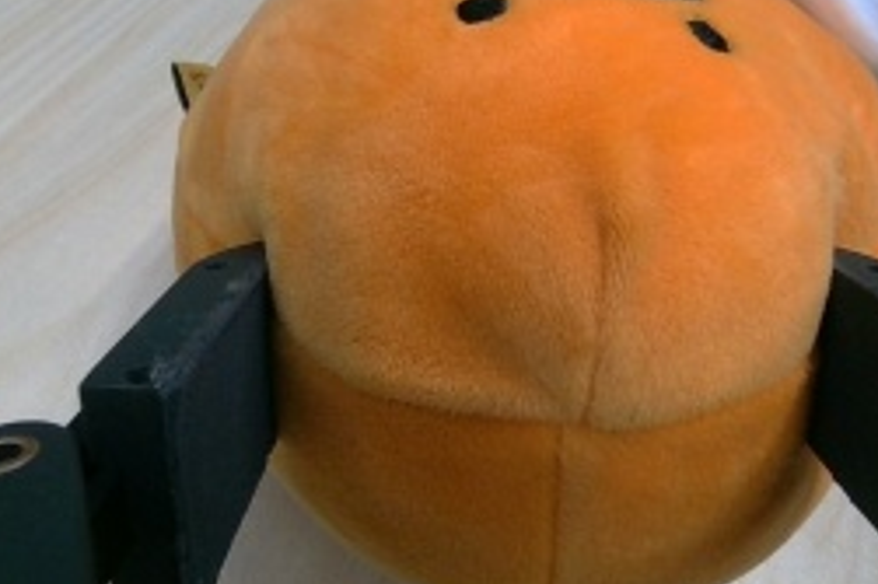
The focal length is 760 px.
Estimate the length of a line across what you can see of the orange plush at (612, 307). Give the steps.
Real size: about 9.1 cm
Endpoints: (253, 24), (824, 474)
Size in pixels = sqrt((824 - 253)^2 + (474 - 24)^2) = 727 px
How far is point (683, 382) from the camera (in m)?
0.075
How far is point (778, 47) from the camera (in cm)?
8.9
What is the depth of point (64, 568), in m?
0.052
